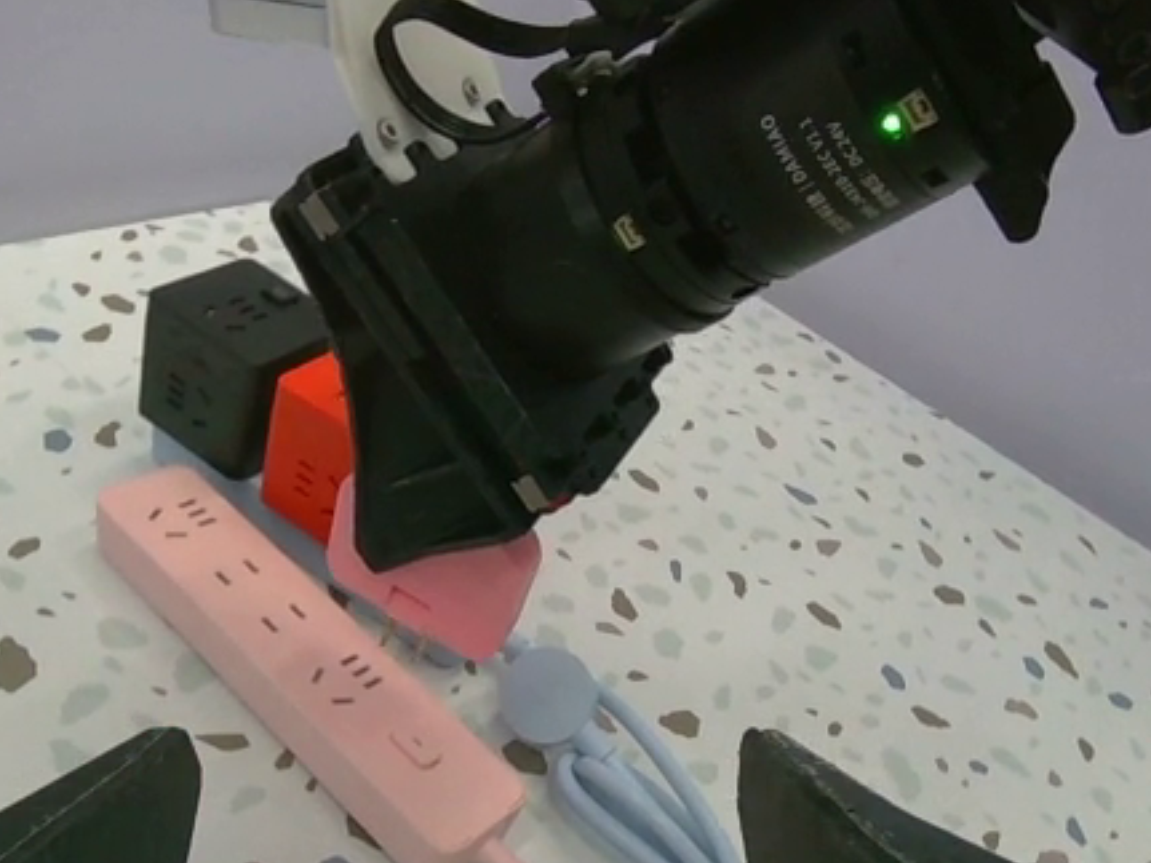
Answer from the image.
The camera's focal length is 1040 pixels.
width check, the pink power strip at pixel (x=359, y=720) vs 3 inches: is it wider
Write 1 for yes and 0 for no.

0

